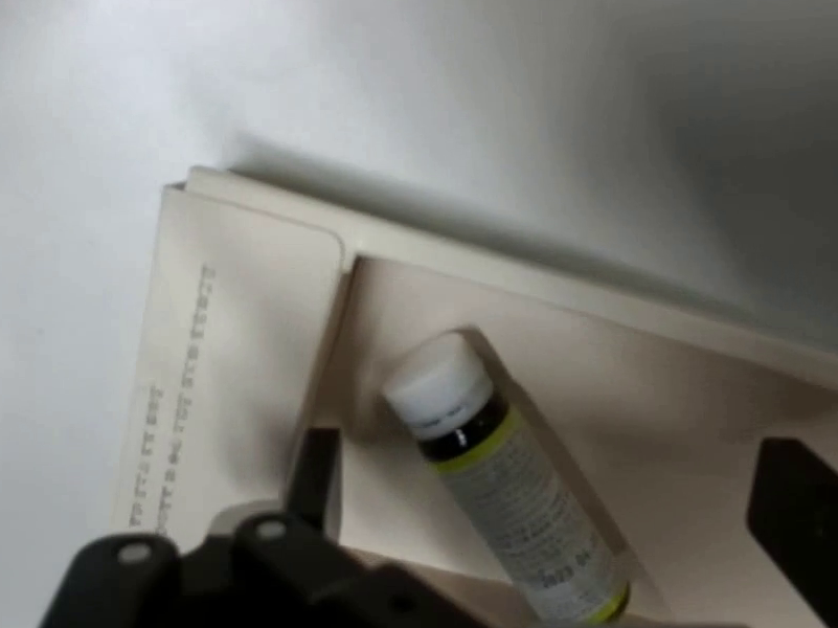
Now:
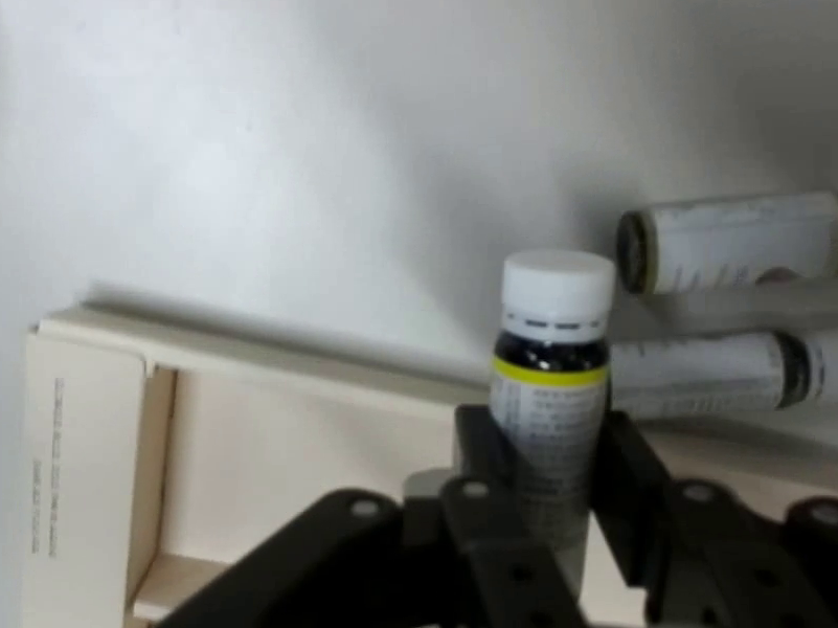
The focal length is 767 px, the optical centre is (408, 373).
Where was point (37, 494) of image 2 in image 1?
[151, 440]
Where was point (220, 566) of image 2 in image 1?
[369, 558]
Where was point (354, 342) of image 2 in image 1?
[604, 252]
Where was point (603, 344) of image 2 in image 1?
moved
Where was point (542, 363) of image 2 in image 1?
moved
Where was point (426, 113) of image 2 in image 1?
out of view
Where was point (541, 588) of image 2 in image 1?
on the gripper
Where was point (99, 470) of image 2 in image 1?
[251, 408]
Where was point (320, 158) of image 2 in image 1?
out of view
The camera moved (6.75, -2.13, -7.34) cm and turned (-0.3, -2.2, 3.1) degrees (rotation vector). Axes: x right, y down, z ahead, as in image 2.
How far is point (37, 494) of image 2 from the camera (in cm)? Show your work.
Same point in image 1: (151, 440)
Lens distortion: small
With the camera's turn undone = (151, 440) rotated by (0.3, 2.2, -3.1) degrees = (187, 448)
Disparity in x = 187 − 37 = 150 px
Pixels from centre = 187 − 408 = -221 px
Depth = (focal length × move right − pixels from centre × move ahead) ÷ disparity = (767 × 6.75 − (-221) × (-7.34)) ÷ 150 = (5177.25 − 1622.14) ÷ 150 = 3555.11 ÷ 150 = 23.7 cm
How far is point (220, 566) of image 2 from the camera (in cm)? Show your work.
Same point in image 1: (369, 558)
Lens distortion: small
With the camera's turn undone = (369, 558) rotated by (0.3, 2.2, -3.1) degrees = (408, 555)
Disparity in x = 408 − 220 = 188 px
Pixels from centre = 408 − 408 = 0 px
Depth = (focal length × move right − pixels from centre × move ahead) ÷ disparity = (767 × 6.75 − 0 × (-7.34)) ÷ 188 = (5177.25 − 0) ÷ 188 = 5177.25 ÷ 188 = 27.5 cm
